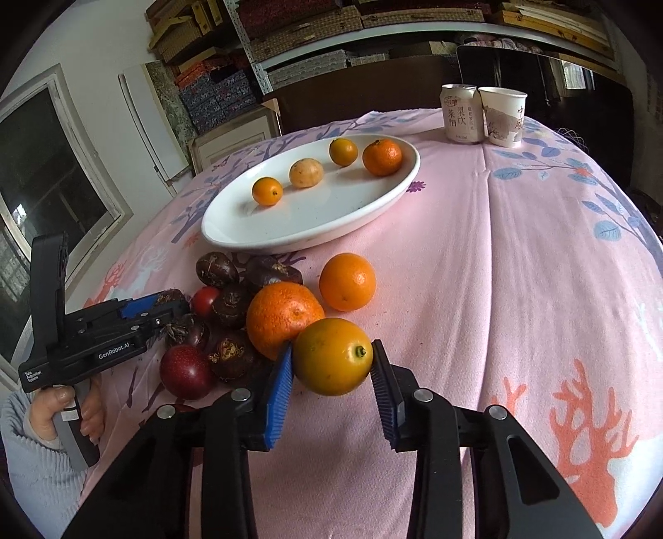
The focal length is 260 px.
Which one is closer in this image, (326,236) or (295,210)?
(326,236)

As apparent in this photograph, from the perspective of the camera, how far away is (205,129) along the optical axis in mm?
1253

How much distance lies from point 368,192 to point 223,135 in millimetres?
1301

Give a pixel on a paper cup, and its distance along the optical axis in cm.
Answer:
[504, 116], 22.9 cm

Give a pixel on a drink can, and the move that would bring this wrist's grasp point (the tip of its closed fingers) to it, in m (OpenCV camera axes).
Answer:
(462,112), offset (0.180, -0.275, 0.136)

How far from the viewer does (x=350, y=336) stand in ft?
0.351

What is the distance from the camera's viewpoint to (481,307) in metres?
0.135

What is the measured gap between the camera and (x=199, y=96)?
1083 mm

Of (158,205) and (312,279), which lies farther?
(158,205)

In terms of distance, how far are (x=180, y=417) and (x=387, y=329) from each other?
120mm

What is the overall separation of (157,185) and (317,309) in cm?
153.0

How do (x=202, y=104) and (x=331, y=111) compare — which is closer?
(x=331, y=111)

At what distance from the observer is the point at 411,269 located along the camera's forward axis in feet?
0.577

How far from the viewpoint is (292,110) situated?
1021 millimetres

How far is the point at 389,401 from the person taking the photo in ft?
0.241

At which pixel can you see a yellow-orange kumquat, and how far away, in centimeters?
(332, 357), 10.2 centimeters

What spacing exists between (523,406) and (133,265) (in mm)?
518

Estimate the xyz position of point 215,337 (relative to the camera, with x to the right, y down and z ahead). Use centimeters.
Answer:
(-9.3, 4.3, 18.4)

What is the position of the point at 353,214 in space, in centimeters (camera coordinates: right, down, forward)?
(1.5, -4.9, 17.8)

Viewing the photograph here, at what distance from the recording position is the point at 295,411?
0.424 feet
